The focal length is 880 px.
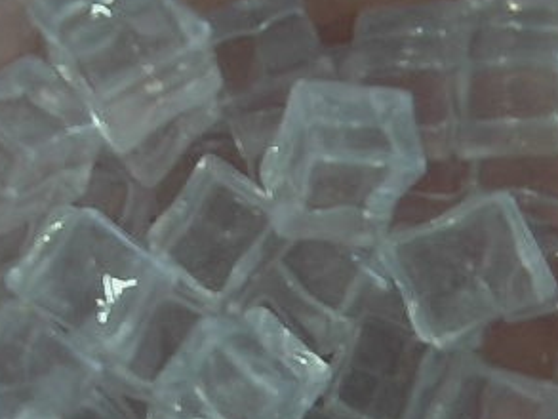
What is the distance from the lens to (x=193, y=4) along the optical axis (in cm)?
16.5

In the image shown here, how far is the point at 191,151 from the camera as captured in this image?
0.178 metres

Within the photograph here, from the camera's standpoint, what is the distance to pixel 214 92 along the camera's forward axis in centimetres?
16.4

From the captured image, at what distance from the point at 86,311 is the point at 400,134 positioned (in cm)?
6.6

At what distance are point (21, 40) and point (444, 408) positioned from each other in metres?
0.111

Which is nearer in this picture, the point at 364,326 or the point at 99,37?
the point at 99,37

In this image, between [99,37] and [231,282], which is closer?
[99,37]

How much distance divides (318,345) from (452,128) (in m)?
0.050

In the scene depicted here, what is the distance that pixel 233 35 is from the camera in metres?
0.169

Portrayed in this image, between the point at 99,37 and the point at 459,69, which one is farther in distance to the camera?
the point at 459,69

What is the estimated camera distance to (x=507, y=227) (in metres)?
0.169

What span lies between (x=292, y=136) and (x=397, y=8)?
0.033m

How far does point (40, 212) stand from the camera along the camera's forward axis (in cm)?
15.8

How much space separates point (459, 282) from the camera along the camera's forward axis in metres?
0.168

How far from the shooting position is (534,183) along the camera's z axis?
18.0 cm

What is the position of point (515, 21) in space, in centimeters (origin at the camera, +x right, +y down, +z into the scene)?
(4.2, -3.4, 16.9)

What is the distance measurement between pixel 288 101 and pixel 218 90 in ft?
0.044

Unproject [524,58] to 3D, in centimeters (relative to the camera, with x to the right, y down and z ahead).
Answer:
(4.4, -2.7, 16.8)

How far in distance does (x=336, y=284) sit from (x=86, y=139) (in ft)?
0.195

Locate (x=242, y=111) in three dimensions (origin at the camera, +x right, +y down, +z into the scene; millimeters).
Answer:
(-7, -19, 172)

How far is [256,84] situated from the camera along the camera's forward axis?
0.172 meters
